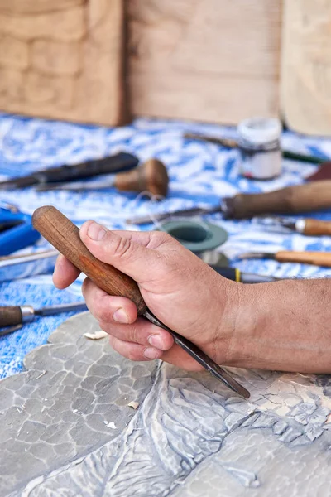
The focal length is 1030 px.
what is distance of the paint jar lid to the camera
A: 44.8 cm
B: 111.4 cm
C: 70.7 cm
B

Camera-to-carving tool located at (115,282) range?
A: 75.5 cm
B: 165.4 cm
A

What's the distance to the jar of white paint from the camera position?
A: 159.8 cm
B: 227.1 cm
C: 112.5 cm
C

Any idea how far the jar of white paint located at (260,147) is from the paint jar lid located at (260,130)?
2.1 cm

